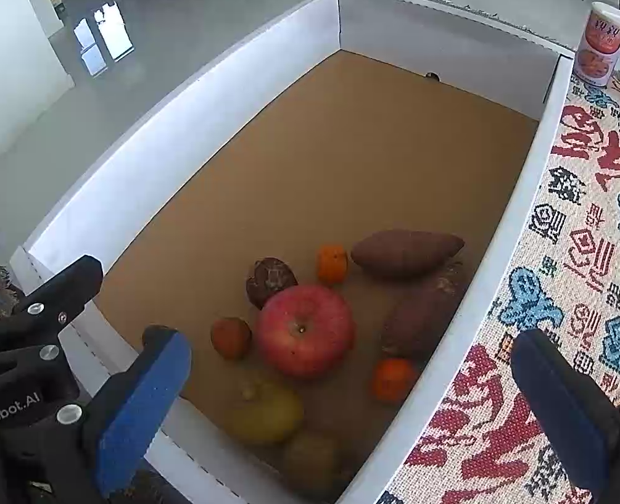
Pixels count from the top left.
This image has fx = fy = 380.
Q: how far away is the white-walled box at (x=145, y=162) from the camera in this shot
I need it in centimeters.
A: 32.4 centimeters
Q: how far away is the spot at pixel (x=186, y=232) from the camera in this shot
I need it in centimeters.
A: 36.0 centimeters
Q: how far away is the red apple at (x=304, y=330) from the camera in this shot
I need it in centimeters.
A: 25.0 centimeters
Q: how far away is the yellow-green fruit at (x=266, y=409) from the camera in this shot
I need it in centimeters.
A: 24.4 centimeters
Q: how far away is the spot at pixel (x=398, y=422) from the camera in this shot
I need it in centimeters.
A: 17.1 centimeters
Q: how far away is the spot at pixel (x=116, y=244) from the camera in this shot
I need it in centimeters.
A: 34.5 centimeters
